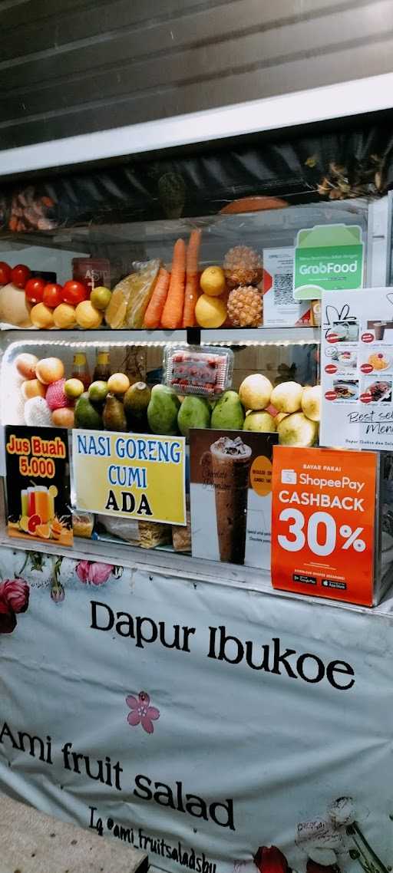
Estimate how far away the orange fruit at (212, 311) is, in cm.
248.0
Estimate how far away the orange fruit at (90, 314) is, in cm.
273.0
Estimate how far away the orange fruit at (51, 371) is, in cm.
285.4
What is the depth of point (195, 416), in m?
2.49
